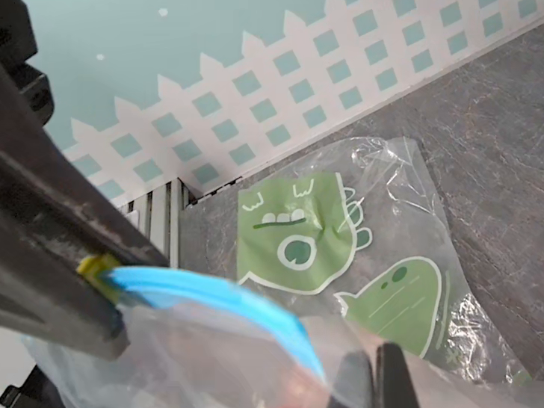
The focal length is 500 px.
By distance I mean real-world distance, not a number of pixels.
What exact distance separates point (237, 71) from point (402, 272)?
338 millimetres

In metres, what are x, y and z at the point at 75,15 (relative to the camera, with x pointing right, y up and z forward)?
(-0.220, 0.205, 0.602)

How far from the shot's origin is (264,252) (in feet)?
2.032

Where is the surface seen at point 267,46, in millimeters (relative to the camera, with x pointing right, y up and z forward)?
(-5, 196, 659)

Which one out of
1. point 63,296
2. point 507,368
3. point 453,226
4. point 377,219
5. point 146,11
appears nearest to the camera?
point 63,296

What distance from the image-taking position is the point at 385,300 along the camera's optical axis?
0.498 m

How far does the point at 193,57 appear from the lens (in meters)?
0.656

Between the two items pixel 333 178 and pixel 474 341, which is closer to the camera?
pixel 474 341

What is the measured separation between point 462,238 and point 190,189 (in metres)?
0.433

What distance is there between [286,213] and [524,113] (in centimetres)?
31.1

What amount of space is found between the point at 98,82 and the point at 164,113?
0.088 metres

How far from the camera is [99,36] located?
0.622 metres

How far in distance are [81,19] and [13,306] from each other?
0.548 metres

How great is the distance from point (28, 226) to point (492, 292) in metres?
0.432

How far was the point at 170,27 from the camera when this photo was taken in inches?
24.64

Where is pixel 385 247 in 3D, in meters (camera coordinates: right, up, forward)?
(0.122, -0.042, 0.534)

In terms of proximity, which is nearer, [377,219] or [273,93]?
[377,219]

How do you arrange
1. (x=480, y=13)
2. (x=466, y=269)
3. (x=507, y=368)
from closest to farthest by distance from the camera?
(x=507, y=368) < (x=466, y=269) < (x=480, y=13)

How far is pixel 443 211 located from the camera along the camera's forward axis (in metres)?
0.524

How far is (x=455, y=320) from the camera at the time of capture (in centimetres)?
43.1

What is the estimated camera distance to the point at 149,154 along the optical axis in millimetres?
745

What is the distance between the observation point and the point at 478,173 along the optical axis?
53.4 centimetres

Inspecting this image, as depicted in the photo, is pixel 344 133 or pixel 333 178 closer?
pixel 333 178
